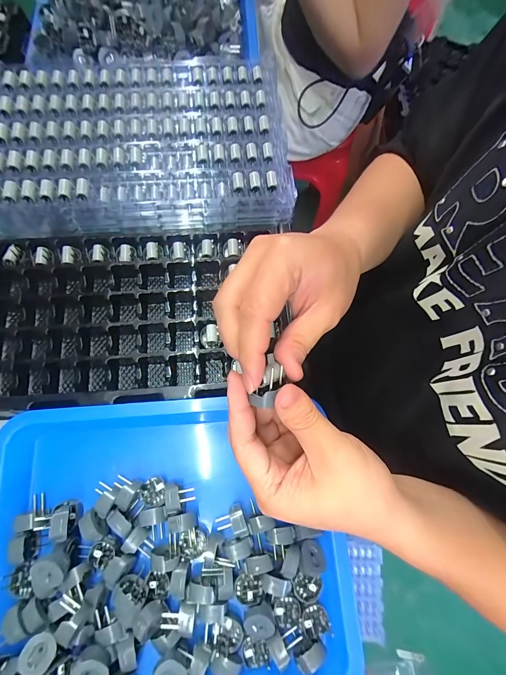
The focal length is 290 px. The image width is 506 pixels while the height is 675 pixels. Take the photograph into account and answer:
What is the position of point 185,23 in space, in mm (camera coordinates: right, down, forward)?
(-98, -440, 437)

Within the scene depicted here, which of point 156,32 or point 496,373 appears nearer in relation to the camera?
point 496,373

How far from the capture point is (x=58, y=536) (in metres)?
0.242

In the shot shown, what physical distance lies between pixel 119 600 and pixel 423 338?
0.362 m

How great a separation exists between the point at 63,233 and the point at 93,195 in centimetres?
5.6

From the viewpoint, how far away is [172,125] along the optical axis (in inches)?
14.50

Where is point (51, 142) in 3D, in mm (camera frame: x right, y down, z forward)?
(-240, -229, 348)

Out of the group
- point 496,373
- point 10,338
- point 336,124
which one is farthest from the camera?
point 336,124

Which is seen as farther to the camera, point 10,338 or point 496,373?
point 10,338

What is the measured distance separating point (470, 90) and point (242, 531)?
43.7cm

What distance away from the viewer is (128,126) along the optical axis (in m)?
0.363

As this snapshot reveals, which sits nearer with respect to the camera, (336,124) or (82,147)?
(82,147)

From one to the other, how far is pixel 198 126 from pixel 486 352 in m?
0.391

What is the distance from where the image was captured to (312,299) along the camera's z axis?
0.201 metres

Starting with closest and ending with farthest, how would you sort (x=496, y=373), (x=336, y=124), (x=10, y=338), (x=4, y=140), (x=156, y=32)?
(x=496, y=373) < (x=10, y=338) < (x=4, y=140) < (x=156, y=32) < (x=336, y=124)

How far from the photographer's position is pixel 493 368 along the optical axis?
0.210 meters

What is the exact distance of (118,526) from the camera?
25.7cm

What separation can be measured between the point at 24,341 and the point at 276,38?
0.894m

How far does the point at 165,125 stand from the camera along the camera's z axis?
0.367 meters

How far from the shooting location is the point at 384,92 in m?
0.736

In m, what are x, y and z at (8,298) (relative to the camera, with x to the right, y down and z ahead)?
(-0.275, -0.042, 0.316)

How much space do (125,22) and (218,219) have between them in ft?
1.049

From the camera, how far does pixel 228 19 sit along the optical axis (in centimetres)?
46.6
